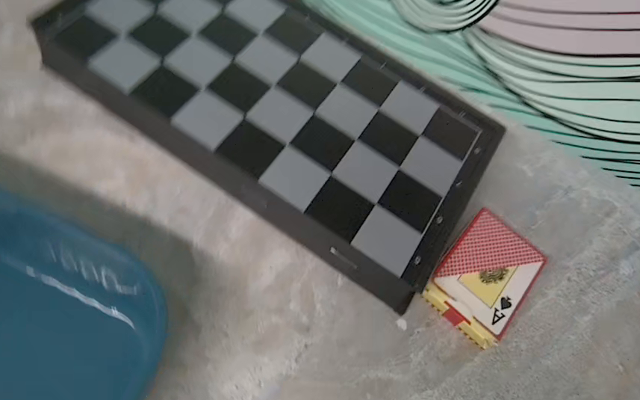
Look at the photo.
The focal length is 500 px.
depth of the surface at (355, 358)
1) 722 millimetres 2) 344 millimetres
2)
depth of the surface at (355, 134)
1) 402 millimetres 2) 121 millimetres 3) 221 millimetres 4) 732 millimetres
1)
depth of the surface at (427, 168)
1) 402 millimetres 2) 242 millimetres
1)
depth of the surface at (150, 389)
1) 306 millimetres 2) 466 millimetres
1)
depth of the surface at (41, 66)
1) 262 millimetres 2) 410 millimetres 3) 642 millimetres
2)
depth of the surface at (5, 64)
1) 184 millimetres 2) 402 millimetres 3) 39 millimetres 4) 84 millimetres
2)
